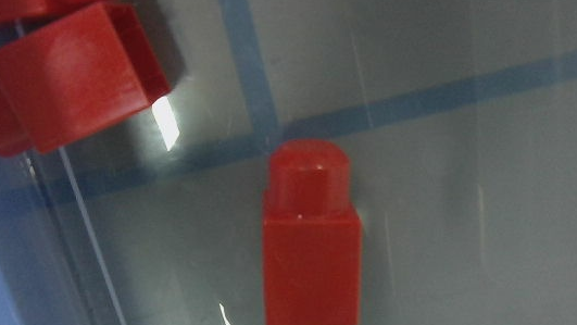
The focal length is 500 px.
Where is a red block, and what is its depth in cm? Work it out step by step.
Position in the image: (313, 249)
Edges: (262, 234), (362, 234)
Span in pixels = 362 - 262 = 100 px
True span: about 3.1 cm
Distance from the camera = focal length * true span / span in pixels = 500 * 3.1 / 100 = 15.5 cm
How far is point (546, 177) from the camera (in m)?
0.193
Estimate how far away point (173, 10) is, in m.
0.170
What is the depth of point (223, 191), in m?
0.190
